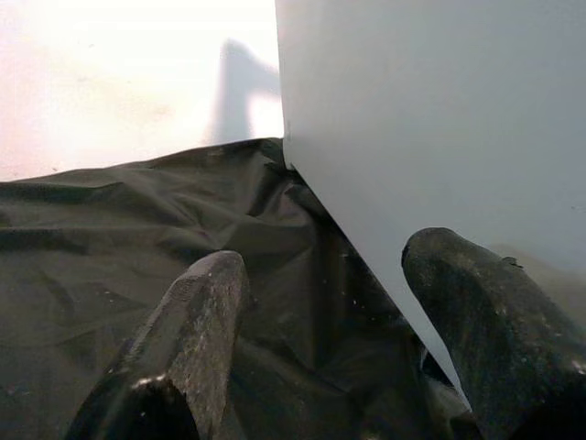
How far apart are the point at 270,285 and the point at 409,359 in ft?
0.355

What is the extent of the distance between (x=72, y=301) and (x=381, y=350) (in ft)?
0.656

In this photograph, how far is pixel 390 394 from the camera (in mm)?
194

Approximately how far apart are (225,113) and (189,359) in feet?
2.047

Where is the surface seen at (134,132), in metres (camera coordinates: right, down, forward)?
(-0.251, -0.132, 0.571)

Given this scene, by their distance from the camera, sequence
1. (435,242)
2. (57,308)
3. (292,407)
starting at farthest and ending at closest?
1. (57,308)
2. (292,407)
3. (435,242)

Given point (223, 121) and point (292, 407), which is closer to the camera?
point (292, 407)

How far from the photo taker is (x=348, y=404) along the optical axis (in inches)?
7.38

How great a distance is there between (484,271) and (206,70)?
0.616m

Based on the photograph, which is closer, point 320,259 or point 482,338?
point 482,338

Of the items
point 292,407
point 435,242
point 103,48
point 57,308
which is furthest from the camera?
point 103,48

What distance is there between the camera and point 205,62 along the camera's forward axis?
23.56 inches

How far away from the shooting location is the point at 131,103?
55.5 centimetres

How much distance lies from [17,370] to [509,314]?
0.231 m

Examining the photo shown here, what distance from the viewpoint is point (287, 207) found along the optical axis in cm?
37.4

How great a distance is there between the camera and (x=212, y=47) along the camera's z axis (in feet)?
1.959

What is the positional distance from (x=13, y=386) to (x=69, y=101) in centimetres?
44.6

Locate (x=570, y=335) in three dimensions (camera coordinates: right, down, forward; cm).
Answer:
(4.2, 1.8, 5.7)

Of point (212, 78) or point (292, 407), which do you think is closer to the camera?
point (292, 407)

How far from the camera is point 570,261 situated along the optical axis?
0.085m

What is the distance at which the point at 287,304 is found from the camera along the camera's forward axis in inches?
10.11

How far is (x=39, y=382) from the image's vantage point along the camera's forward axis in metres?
0.186

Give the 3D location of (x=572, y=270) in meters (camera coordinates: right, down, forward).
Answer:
(0.062, 0.012, 0.084)
